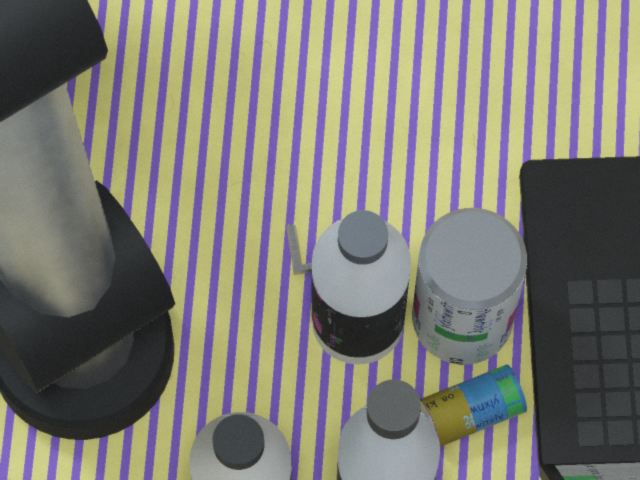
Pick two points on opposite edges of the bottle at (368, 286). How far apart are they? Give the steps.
Actual size ≈ 5.8 cm
Endpoints: (312, 285), (407, 288)
Apparent size = √((407 − 312)² + (288 − 285)²) = 95 px
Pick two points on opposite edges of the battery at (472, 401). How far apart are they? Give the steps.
Actual size ≈ 3.2 cm
Endpoints: (464, 381), (483, 428)
Apparent size = √((483 − 464)² + (428 − 381)²) = 51 px
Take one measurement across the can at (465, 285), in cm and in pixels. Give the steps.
Actual size ≈ 6.4 cm
Endpoints: (416, 277), (519, 294)
Apparent size = √((519 − 416)² + (294 − 277)²) = 104 px
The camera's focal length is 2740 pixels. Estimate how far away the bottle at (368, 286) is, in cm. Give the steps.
Depth = focal length × actual size / apparent size = 2740 × 5.8 / 95 = 167.3 cm
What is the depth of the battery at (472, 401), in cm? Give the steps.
Depth = focal length × actual size / apparent size = 2740 × 3.2 / 51 = 171.9 cm
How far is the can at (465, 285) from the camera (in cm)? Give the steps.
Depth = focal length × actual size / apparent size = 2740 × 6.4 / 104 = 168.6 cm
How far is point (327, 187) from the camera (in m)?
1.811
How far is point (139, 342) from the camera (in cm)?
173.7
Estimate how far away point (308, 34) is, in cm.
184.8
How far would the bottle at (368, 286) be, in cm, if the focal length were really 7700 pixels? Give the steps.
Depth = focal length × actual size / apparent size = 7700 × 5.8 / 95 = 470.1 cm
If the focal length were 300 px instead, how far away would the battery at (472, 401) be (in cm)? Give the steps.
Depth = focal length × actual size / apparent size = 300 × 3.2 / 51 = 18.8 cm
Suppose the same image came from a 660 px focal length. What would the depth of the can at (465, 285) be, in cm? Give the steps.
Depth = focal length × actual size / apparent size = 660 × 6.4 / 104 = 40.6 cm
